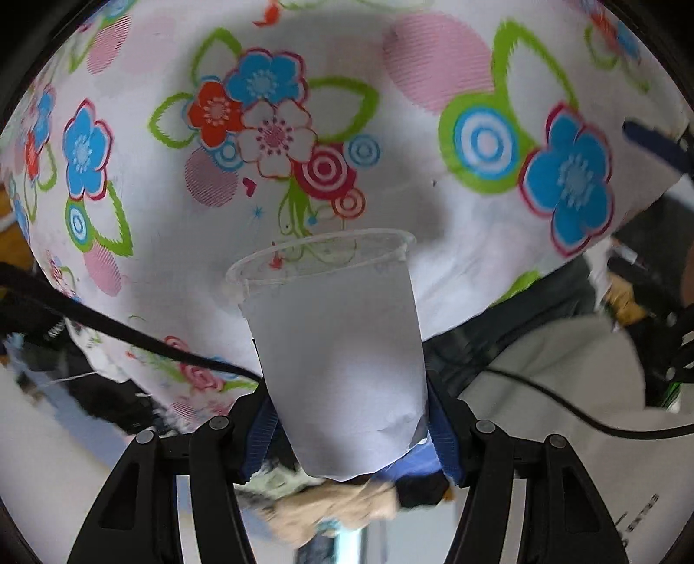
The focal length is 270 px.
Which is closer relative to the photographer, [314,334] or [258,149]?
[314,334]

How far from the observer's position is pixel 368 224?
13.3 centimetres

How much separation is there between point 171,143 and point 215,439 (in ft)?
0.500

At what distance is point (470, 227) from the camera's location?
12.9cm

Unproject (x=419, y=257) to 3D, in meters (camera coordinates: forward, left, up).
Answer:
(0.142, -0.038, 0.025)

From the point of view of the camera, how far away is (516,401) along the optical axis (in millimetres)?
251

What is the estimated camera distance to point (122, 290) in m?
0.170

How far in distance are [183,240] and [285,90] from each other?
0.109 meters

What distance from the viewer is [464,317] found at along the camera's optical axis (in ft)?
0.534

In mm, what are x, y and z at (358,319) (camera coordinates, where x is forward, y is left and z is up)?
(78, -2, -5)

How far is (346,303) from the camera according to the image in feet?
0.252

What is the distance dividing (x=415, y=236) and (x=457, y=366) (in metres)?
0.286

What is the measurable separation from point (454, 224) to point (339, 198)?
0.202 ft

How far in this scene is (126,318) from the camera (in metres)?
0.189

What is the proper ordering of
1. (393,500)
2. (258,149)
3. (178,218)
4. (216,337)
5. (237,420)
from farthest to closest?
(393,500) > (216,337) > (178,218) > (258,149) > (237,420)

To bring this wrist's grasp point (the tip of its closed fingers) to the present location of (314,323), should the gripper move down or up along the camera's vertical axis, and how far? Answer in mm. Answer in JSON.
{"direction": "up", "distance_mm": 29}

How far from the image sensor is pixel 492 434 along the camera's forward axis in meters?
0.066

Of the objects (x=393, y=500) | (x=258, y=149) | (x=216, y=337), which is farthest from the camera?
(x=393, y=500)

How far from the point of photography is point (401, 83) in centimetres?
9.0

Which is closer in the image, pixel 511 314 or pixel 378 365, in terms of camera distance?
pixel 378 365

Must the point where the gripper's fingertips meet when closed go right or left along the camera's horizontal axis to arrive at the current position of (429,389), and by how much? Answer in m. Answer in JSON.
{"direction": "right", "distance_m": 0.031}

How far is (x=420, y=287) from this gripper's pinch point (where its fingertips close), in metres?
0.064

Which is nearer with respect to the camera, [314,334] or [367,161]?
[314,334]

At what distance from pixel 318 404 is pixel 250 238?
105 mm

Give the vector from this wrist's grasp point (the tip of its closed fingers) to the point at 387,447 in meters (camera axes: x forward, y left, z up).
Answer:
(-0.050, -0.013, -0.015)

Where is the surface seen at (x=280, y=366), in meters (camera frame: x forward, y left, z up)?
(0.079, 0.021, -0.020)

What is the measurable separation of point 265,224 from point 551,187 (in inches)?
6.46
